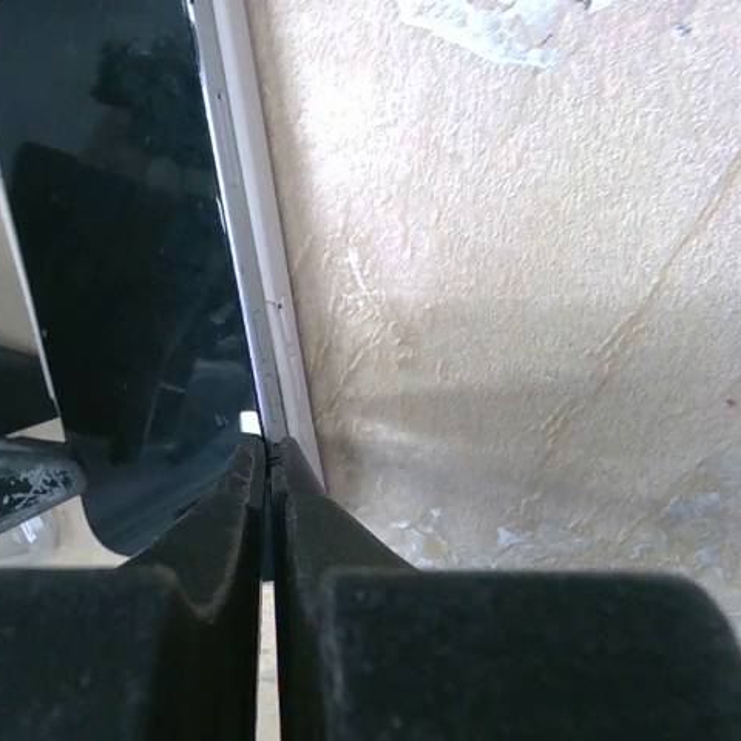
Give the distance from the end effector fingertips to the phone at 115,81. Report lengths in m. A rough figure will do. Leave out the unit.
0.09
